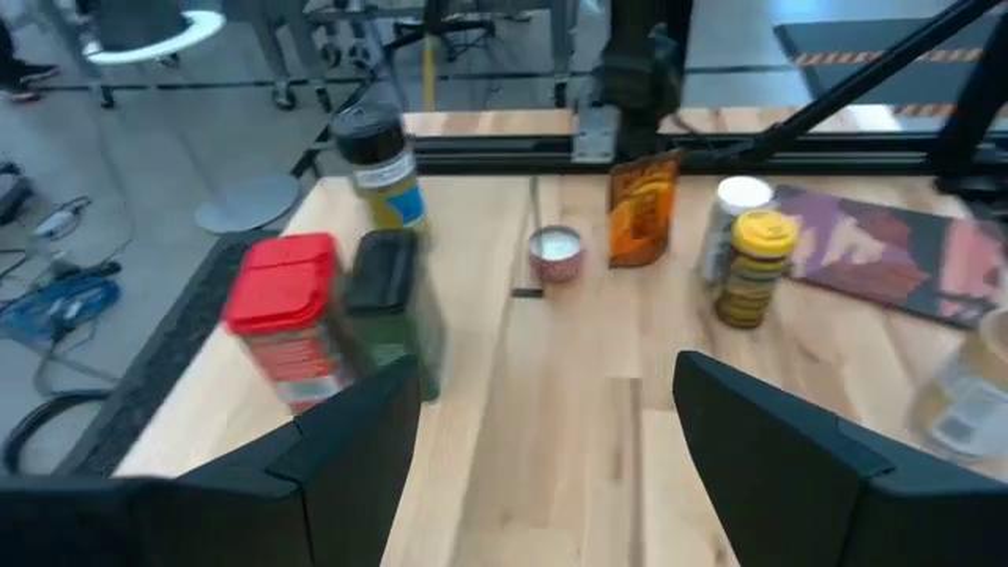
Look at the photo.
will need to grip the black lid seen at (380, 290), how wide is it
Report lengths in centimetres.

3.1 cm.

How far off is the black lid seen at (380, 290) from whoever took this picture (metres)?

0.240 m.

